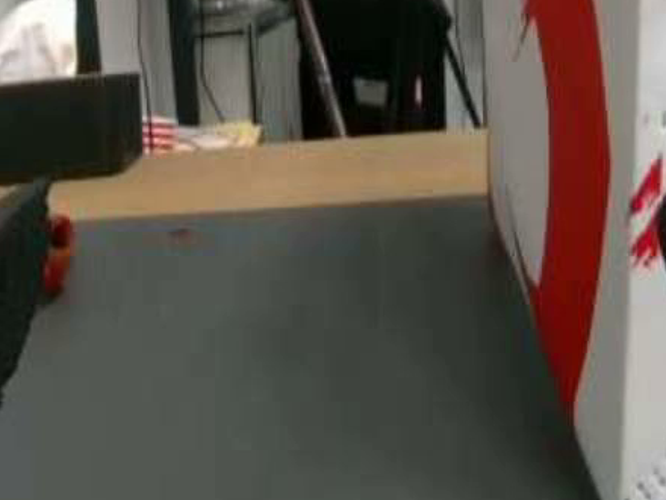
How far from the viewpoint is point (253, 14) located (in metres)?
1.88

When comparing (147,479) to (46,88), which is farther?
(46,88)

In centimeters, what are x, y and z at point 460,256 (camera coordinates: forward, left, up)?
(46.3, -7.8, -0.3)

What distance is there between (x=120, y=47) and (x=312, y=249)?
0.81m

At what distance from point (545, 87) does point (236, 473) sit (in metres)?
0.16

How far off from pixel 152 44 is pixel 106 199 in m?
0.75

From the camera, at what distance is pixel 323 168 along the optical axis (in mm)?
700

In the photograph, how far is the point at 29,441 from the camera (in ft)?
1.02

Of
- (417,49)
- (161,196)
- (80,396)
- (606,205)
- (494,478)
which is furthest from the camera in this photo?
(417,49)

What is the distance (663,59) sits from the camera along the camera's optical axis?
19.6 centimetres

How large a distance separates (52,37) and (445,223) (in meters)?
0.47

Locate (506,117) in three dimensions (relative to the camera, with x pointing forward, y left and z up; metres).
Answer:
(0.324, -0.075, 0.044)

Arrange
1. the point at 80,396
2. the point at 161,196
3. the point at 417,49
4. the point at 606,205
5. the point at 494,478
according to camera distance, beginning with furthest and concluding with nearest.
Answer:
1. the point at 417,49
2. the point at 161,196
3. the point at 80,396
4. the point at 494,478
5. the point at 606,205

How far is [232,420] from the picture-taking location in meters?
0.32

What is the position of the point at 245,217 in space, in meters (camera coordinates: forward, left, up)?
(0.574, 0.070, 0.019)

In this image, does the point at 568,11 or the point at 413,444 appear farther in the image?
the point at 413,444

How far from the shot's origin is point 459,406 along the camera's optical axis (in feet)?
1.02

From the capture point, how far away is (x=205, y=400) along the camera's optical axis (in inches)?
13.07

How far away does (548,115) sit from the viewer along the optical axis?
0.26 meters

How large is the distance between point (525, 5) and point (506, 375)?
0.403ft

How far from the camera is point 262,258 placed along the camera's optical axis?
487 millimetres

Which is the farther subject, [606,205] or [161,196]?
[161,196]

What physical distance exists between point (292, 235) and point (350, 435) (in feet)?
0.78
